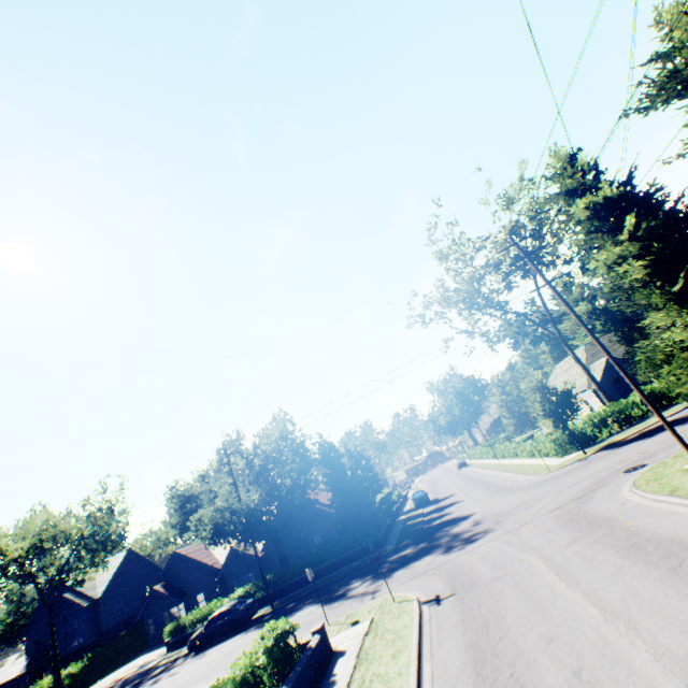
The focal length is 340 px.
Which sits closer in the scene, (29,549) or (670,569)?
(670,569)

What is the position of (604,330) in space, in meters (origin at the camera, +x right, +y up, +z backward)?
(50.87, 2.62, -67.12)

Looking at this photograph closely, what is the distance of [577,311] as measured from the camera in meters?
70.4

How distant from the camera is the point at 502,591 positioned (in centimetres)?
1044

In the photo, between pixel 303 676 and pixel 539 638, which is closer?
pixel 539 638

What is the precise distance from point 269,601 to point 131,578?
1189 inches

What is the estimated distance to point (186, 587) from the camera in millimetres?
38500

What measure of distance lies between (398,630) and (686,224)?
664 inches

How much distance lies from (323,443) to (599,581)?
25954 mm

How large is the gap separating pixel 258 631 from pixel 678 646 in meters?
21.8

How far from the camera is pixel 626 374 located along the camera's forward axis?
46.4ft

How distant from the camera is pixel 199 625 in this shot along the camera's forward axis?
28.8m

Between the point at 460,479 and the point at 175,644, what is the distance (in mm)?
36089

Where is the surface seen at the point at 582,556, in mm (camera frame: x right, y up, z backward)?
(7035, -6273, -10164)

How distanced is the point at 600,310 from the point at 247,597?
7716 cm

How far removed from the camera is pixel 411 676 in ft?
27.2

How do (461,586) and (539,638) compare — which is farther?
(461,586)

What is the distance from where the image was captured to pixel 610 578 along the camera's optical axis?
8398 mm

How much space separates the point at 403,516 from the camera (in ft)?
126

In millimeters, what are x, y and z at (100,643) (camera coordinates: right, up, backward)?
(-27317, -33589, -38594)

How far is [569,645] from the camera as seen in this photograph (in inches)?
272

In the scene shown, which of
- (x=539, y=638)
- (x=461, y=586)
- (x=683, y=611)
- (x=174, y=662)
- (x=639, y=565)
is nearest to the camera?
(x=683, y=611)

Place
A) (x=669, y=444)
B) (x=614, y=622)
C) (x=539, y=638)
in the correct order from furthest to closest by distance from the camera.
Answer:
(x=669, y=444)
(x=539, y=638)
(x=614, y=622)
